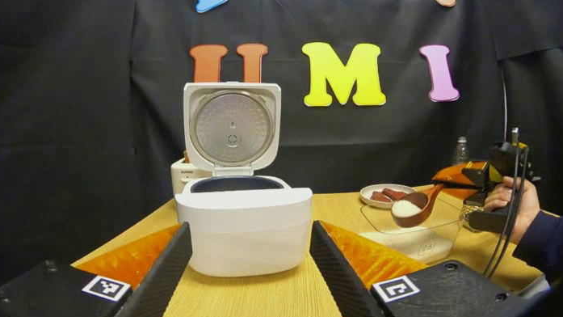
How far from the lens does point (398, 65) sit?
2.937ft

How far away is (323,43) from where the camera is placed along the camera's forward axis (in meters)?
0.895

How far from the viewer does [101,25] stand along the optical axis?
637mm

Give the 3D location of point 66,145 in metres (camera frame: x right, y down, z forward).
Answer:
(-0.671, -0.010, 0.608)

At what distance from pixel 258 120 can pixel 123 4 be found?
815 mm

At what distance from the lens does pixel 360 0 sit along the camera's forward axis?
840mm

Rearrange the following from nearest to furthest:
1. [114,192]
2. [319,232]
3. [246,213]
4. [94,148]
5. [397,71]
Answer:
[319,232] → [246,213] → [94,148] → [114,192] → [397,71]

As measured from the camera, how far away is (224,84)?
1.721 feet

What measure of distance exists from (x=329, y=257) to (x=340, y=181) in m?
0.884

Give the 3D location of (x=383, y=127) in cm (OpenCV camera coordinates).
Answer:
(39.9, -12.4, 94.6)

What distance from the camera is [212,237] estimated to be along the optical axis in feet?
1.172

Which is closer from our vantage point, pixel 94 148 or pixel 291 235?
pixel 291 235

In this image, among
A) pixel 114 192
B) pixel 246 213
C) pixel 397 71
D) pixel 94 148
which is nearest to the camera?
pixel 246 213

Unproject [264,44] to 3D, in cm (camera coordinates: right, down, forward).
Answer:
(-6.0, -48.8, 89.2)

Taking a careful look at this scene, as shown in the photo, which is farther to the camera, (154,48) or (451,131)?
(451,131)

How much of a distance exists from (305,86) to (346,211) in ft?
1.743

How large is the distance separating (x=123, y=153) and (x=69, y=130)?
260 millimetres

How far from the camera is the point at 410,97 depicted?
91.5 cm

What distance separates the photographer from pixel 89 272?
3.15 inches

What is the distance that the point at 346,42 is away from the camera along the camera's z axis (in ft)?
2.925

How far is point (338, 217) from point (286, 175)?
361 millimetres

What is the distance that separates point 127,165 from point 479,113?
1465mm
